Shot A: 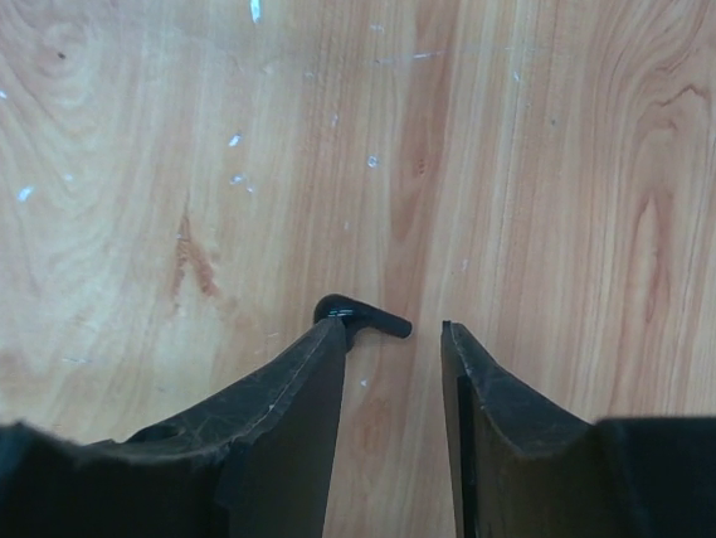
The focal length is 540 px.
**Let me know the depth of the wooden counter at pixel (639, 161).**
roughly 18.7 centimetres

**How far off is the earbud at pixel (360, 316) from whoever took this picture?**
roughly 16.9 centimetres

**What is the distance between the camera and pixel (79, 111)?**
roughly 14.9 centimetres

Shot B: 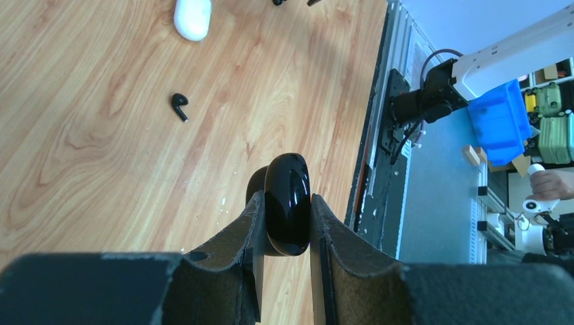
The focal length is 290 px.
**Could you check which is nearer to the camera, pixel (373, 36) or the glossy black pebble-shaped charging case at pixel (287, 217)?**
the glossy black pebble-shaped charging case at pixel (287, 217)

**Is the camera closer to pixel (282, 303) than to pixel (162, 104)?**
nope

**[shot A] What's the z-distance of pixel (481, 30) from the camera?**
roughly 16.9 centimetres

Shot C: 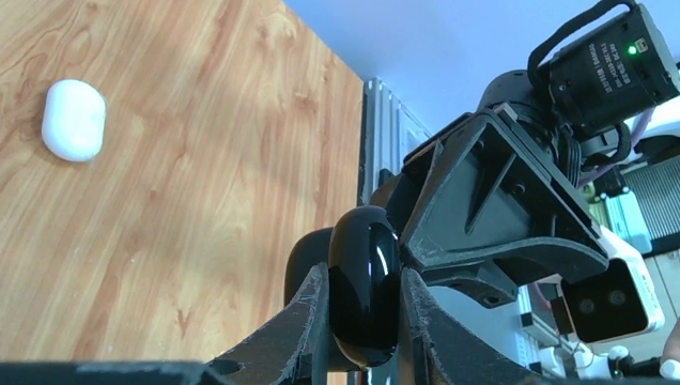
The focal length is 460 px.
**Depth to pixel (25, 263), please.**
roughly 31.4 centimetres

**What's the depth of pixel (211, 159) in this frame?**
roughly 47.5 centimetres

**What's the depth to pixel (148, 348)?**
roughly 35.1 centimetres

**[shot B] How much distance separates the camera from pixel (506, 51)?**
roughly 42.6 centimetres

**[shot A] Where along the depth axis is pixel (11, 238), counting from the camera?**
roughly 14.9 centimetres

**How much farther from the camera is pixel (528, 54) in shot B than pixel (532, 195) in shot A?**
22.8 centimetres

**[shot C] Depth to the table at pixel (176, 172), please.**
roughly 43.7 centimetres

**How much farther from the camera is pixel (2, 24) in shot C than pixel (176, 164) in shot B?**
4.9 centimetres

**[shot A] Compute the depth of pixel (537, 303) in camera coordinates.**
roughly 18.3 centimetres

